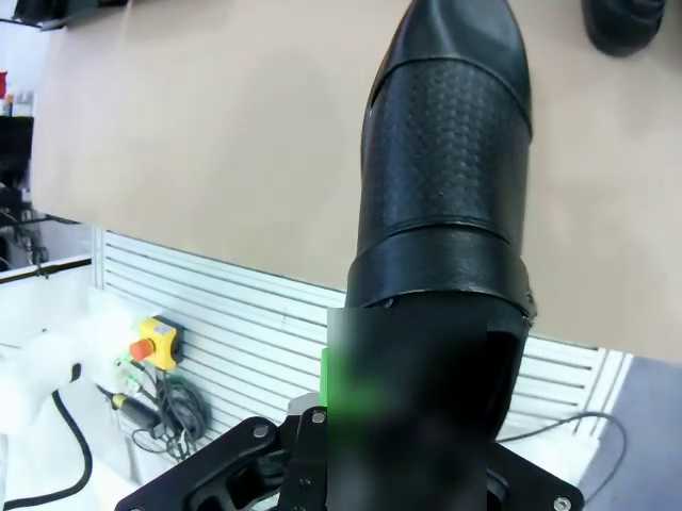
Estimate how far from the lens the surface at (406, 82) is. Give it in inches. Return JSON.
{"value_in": 5.1}
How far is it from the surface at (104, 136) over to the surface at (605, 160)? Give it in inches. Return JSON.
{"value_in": 26.2}
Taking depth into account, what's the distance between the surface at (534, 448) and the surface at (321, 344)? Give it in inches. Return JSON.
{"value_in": 14.4}
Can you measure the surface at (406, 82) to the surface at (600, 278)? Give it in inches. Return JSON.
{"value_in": 12.0}
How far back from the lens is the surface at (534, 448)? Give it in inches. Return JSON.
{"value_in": 18.5}
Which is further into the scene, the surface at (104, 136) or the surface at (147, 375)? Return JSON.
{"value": "surface at (147, 375)"}
